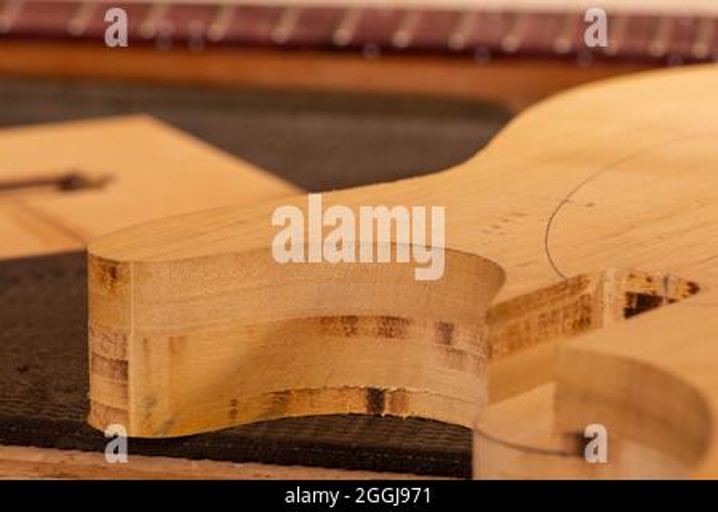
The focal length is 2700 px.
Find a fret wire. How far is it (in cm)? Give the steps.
Position in the image: (616, 34)
Endpoints: (610, 55), (622, 15)
Apparent size = √((622 - 610)² + (55 - 15)²) = 42 px
Physical size ≈ 3.5 cm
Depth = focal length × physical size / apparent size = 2700 × 3.5 / 42 = 225.0 cm
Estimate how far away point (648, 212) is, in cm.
145.8
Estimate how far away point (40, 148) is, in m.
2.072
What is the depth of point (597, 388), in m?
1.233
